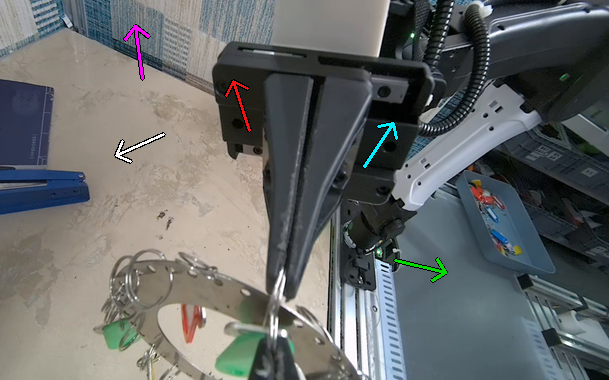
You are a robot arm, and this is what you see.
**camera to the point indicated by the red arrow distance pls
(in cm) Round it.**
roughly 13 centimetres

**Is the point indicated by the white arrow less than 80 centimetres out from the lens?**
yes

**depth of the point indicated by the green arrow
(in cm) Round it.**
roughly 65 centimetres

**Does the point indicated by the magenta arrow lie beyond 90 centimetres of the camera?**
no

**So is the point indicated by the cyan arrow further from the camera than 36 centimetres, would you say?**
no

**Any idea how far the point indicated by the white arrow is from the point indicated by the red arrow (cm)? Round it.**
roughly 44 centimetres

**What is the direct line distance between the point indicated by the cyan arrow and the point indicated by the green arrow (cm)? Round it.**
roughly 61 centimetres

